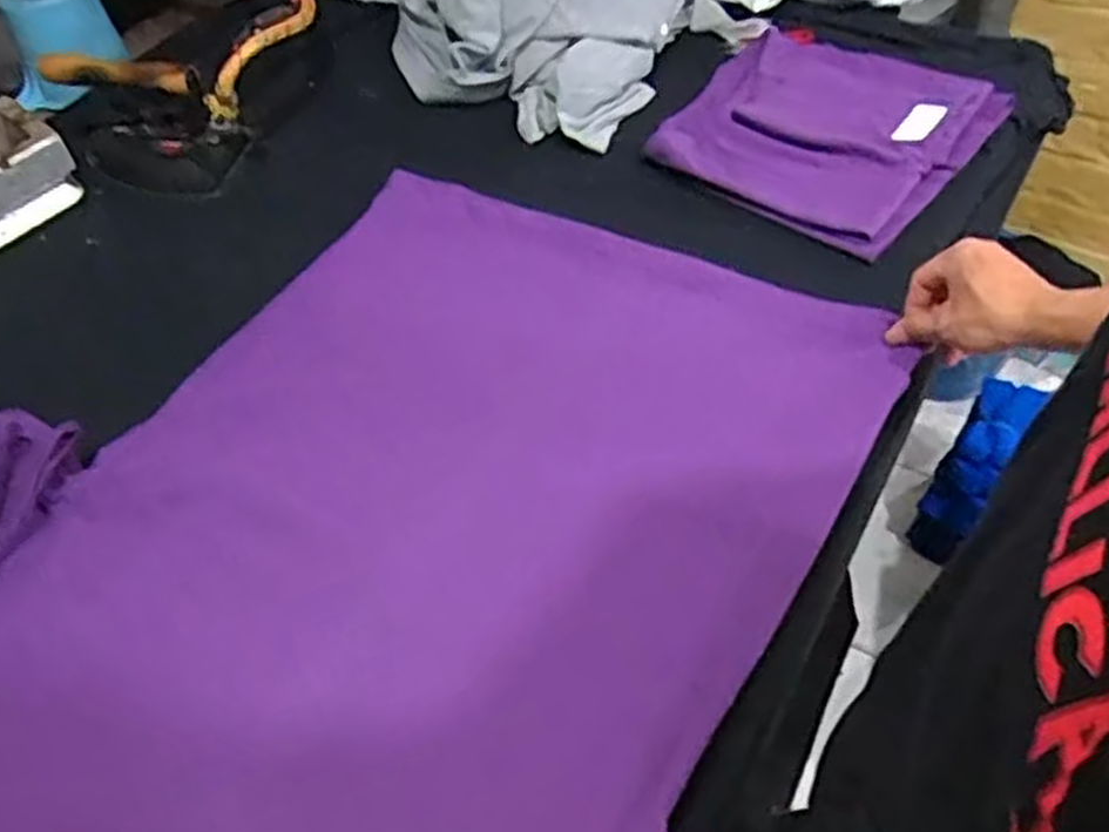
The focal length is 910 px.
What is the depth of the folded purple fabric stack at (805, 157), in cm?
93.9
